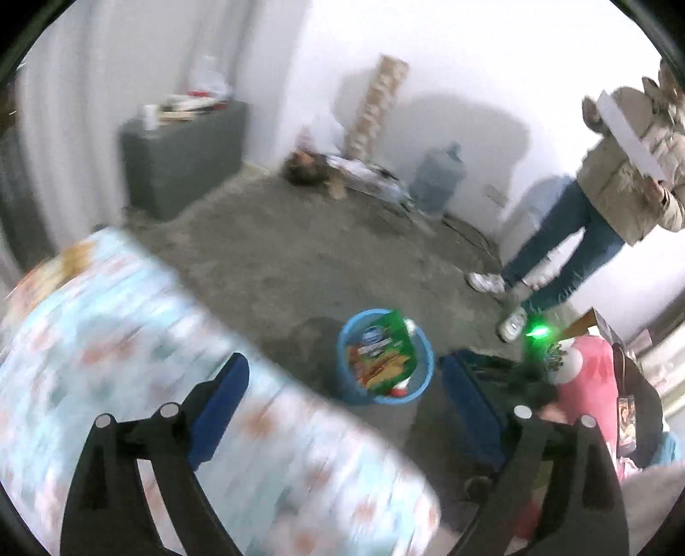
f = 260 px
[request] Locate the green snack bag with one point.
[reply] x=381, y=351
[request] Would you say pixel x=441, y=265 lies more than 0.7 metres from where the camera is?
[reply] yes
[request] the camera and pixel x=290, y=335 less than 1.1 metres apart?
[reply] yes
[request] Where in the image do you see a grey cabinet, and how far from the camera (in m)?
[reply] x=184, y=154, 0.81 metres
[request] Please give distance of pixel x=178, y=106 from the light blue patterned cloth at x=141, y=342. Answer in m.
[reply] about 1.08 metres
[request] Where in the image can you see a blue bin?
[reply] x=424, y=377
